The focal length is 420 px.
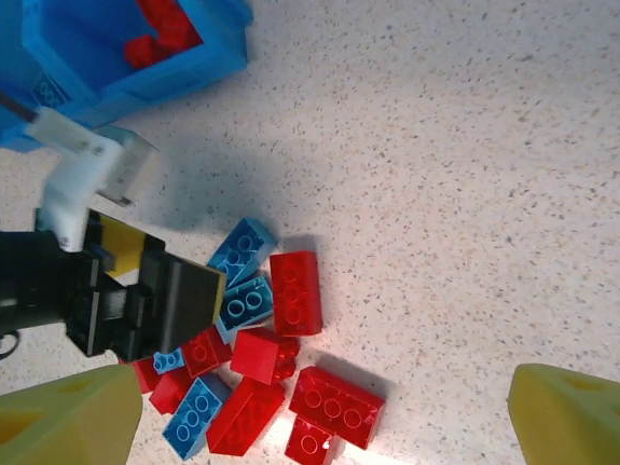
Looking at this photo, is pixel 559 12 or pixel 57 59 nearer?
pixel 559 12

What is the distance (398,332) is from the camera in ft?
1.014

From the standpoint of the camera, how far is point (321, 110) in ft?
1.165

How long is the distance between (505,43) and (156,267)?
0.924 ft

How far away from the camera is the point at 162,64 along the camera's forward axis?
1.182 ft

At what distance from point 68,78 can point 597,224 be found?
1.422 feet

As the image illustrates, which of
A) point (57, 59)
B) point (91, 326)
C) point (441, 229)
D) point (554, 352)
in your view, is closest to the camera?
point (91, 326)

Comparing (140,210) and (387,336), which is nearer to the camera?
(387,336)

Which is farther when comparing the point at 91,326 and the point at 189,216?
the point at 189,216

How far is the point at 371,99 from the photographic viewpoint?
337 millimetres

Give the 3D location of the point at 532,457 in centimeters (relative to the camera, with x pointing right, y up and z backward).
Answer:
(4.5, -4.6, -8.5)

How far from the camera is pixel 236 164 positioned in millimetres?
386

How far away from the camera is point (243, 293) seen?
1.157 feet

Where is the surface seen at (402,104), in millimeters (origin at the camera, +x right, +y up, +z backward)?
(72, 100, -325)

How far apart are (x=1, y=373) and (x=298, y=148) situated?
446mm

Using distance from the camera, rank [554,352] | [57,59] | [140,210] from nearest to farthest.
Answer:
[554,352] → [57,59] → [140,210]

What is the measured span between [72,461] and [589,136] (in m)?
0.315

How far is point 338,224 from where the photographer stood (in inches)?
13.31

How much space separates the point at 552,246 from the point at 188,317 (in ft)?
0.780

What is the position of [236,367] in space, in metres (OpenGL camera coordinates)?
(-0.056, -0.104, -0.327)

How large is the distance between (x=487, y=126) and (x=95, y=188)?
0.260 metres

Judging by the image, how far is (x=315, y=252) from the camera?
34.3 cm

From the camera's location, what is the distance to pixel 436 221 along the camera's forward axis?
0.306m
